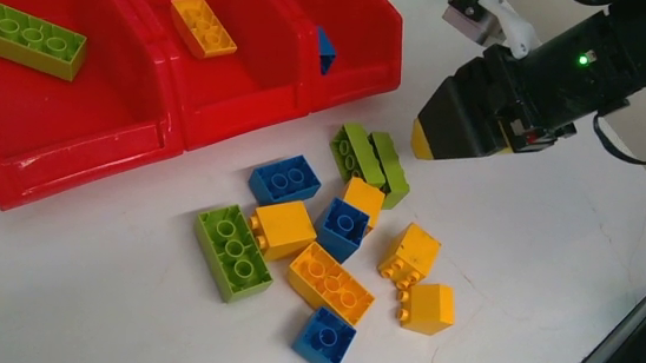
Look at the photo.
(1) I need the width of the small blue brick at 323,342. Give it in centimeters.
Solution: It's about 3.2cm across.
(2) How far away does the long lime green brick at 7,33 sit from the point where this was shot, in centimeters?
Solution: Somewhere near 32.5cm.
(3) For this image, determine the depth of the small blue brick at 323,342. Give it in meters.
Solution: Close to 0.316m.
